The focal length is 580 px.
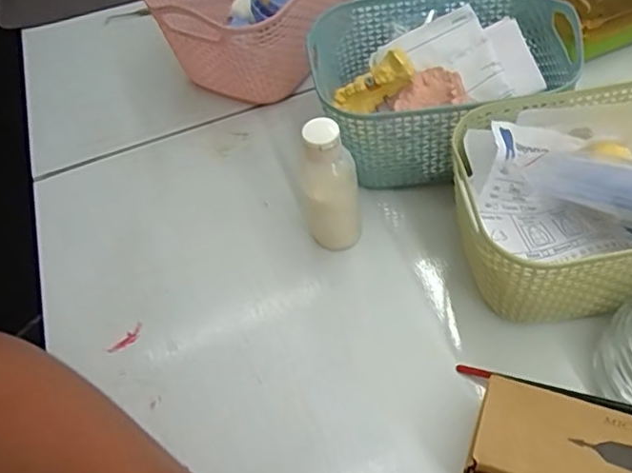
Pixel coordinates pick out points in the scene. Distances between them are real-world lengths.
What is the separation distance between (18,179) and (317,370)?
93.2cm

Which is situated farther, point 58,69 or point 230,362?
point 58,69

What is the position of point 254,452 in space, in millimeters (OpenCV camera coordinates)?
(-33, 119, 332)

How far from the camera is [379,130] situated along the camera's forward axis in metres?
0.35

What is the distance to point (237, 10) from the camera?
526mm

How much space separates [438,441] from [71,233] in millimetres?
296

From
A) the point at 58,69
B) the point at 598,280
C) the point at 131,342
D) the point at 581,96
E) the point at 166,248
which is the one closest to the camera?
the point at 598,280

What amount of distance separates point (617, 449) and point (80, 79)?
59.0cm

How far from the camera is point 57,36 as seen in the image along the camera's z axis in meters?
0.59

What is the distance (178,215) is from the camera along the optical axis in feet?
1.45

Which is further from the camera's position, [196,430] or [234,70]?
[234,70]

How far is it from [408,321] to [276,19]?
22.8 centimetres

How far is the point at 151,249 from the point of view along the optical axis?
1.403ft

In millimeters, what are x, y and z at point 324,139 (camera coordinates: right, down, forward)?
(6, -53, 317)

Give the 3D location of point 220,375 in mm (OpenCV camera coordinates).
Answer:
(-55, 83, 361)

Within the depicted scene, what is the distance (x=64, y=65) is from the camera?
2.020 ft

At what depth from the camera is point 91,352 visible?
37.8 cm

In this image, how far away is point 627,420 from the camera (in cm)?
26.8

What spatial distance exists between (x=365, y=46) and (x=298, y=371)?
0.794 feet

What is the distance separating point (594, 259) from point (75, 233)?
0.35 metres

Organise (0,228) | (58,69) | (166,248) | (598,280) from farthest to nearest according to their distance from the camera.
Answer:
(0,228), (58,69), (166,248), (598,280)

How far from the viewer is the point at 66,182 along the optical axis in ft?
1.55
